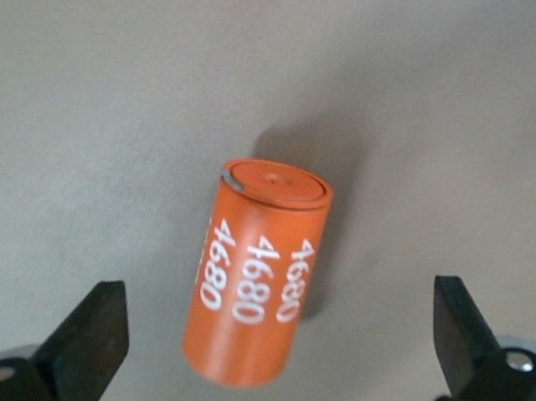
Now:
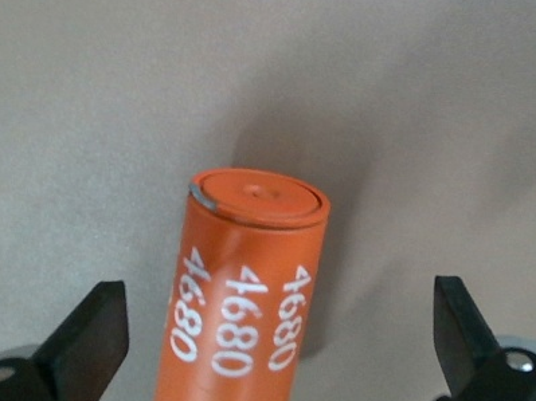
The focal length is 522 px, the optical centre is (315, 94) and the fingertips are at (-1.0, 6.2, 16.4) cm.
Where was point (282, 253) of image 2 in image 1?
[292, 228]
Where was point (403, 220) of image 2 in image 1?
[395, 210]
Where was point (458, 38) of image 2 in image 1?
[446, 63]
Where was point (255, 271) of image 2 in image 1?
[271, 241]
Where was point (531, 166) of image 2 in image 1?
[506, 171]
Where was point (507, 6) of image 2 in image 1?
[488, 39]
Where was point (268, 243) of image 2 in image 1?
[281, 220]
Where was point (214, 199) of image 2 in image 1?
[240, 182]
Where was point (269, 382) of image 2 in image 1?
[276, 330]
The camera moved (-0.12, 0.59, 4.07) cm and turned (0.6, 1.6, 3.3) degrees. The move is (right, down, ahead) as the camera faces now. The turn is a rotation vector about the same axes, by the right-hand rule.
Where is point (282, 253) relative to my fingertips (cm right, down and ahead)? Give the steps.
Same point in image 1: (292, 228)
Lens distortion: small
With the camera's turn undone = (292, 228) rotated by (-0.6, -1.6, -3.3) degrees = (285, 236)
Disparity in y = 236 - 253 = -17 px
Pixels from centre = 236 - 94 = 142 px
Depth = (focal length * move down - pixels from centre * move ahead) / disparity = (522 * 0.59 - 142 * 4.07) / (-17) = (307.98 - 577.94) / (-17) = -269.96 / (-17) = 15.9 cm
Right of the camera = (x - centre x) * depth / focal length = (282 - 315) * 15.9 / 522 = -1.0 cm
Down from the camera = (y - centre y) * depth / focal length = (253 - 94) * 15.9 / 522 = 4.8 cm
From the fingertips = (right, down, depth) - fingertips = (-1.0, 4.8, 15.9) - (-1.0, 6.2, 16.4) = (0.0, -1.4, -0.5) cm
Between the fingers? maybe
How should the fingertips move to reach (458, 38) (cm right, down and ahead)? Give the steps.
Same point in image 1: (446, 63)
Lens distortion: small
With the camera's turn undone = (446, 63) rotated by (-0.6, -1.6, -3.3) degrees = (429, 62)
Disparity in x = 429 - 458 = -29 px
Pixels from centre = 429 - 315 = 114 px
Depth = (focal length * move right - pixels from centre * move ahead) / disparity = (522 * (-0.12) - 114 * 4.07) / (-29) = (-62.64 - 463.98) / (-29) = -526.62 / (-29) = 18.2 cm
Right of the camera = (x - centre x) * depth / focal length = (458 - 315) * 18.2 / 522 = 5.0 cm
Down from the camera = (y - centre y) * depth / focal length = (38 - 94) * 18.2 / 522 = -2.0 cm
From the fingertips = (right, down, depth) - fingertips = (5.0, -2.0, 18.2) - (-1.0, 6.2, 16.4) = (6.0, -8.2, 1.8) cm
Between the fingers? no
